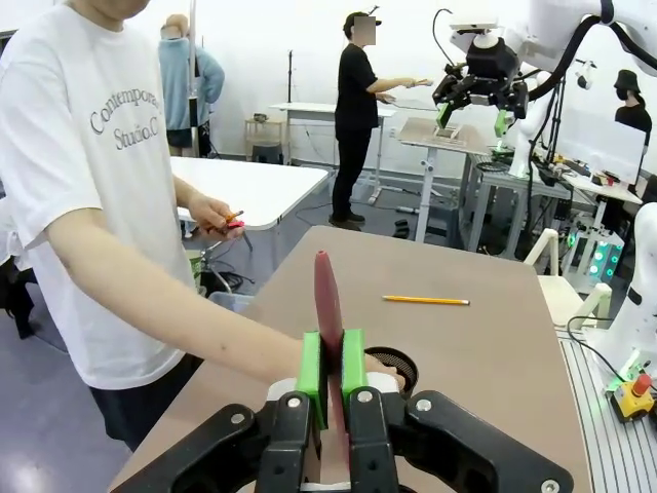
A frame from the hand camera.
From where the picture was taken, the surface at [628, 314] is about 65cm away.
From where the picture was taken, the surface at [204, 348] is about 38cm away.
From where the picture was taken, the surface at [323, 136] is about 407cm away.
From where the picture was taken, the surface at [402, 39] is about 348cm away.
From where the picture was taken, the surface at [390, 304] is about 71cm away.
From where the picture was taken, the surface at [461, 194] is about 305cm away.
